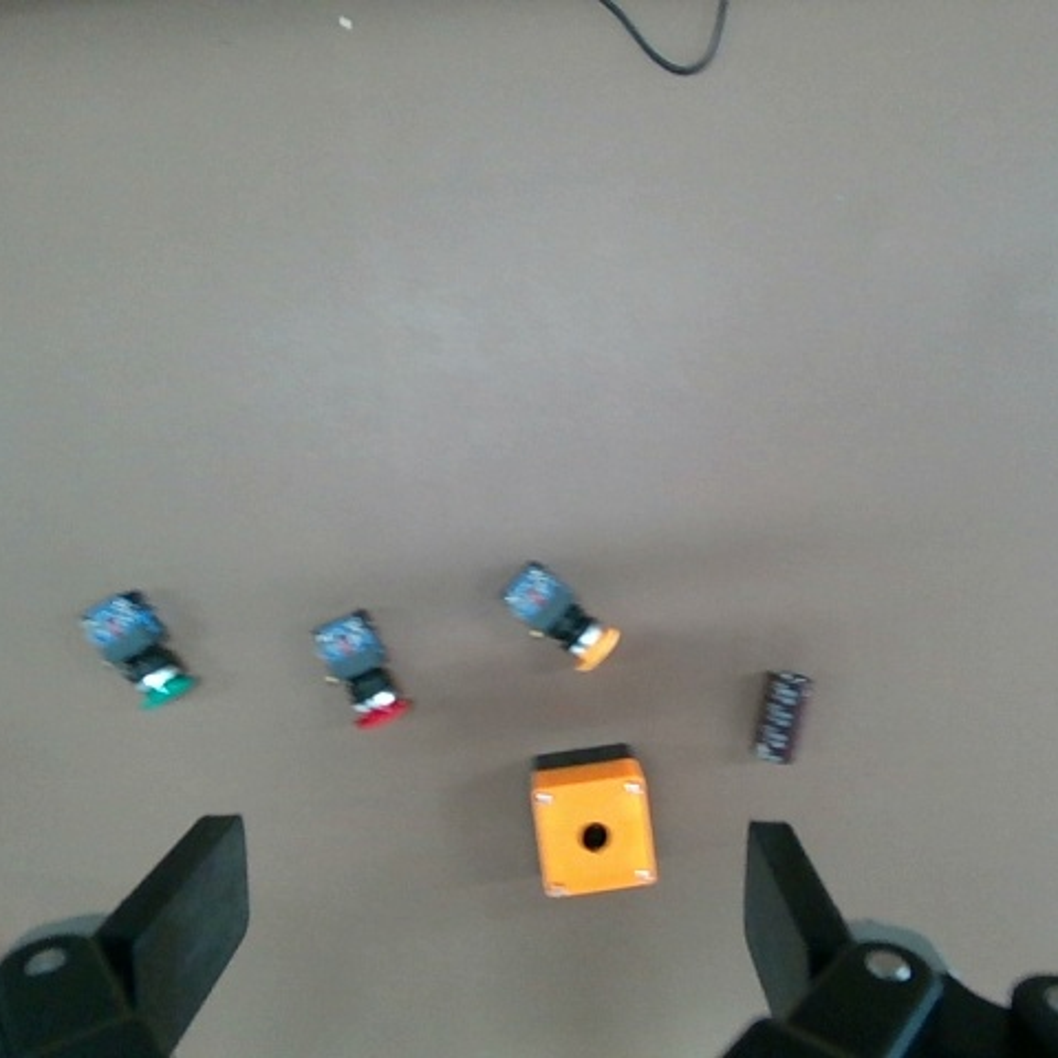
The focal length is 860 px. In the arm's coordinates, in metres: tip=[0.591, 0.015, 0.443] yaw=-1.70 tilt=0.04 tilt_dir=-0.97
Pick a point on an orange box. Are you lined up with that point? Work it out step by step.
Orange box: at (587, 792)
Spot straight below the gripper: (519, 563)
Error right in the image ≈ 0.043 m
Error up in the image ≈ -0.146 m
Image right, in the arm's axes = (cos(yaw), sin(yaw)) = (cos(-1.70), sin(-1.70)) = (-0.129, -0.992)
Image up, in the arm's axes = (-sin(yaw), cos(yaw)) = (0.992, -0.129)
Move = error right × image right + error up × image up = 0.043 × (-0.129, -0.992) + (-0.146) × (0.992, -0.129) = (-0.150, -0.024) m
Goal = tip + move = (0.591, 0.015) + (-0.150, -0.024) = (0.441, -0.009) m
Length of the move = √((-0.150)² + (-0.024)²) = 0.152 m
Lined up (within 0.02 m)? 0.152 ≥ 0.02, so no
